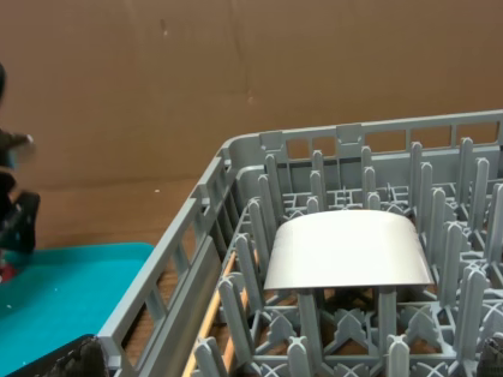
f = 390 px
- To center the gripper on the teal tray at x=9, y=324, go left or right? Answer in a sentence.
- I'd say left.
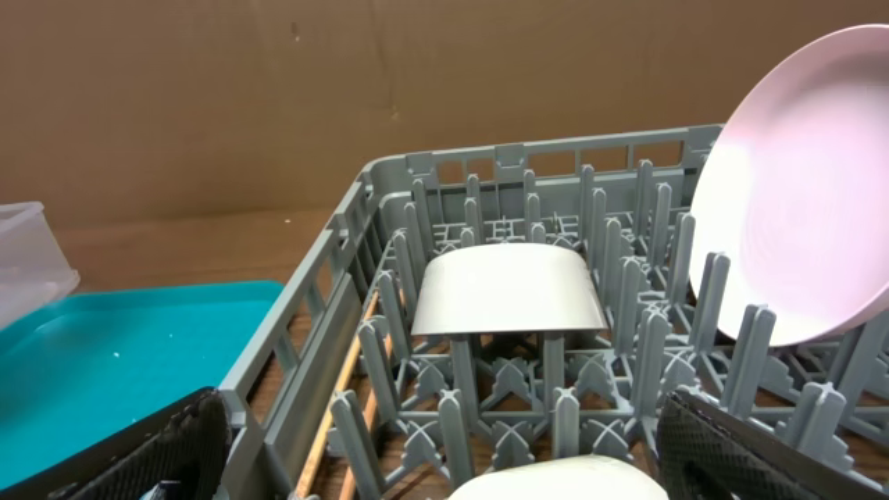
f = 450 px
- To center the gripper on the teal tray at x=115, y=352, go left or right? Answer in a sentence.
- I'd say left.
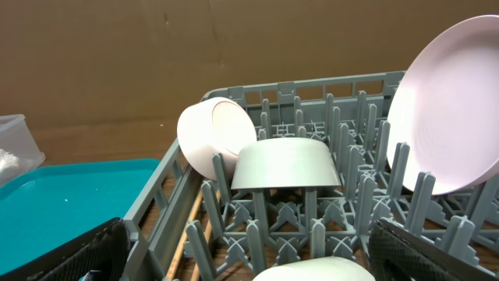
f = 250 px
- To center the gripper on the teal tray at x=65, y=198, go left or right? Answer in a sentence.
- I'd say left.
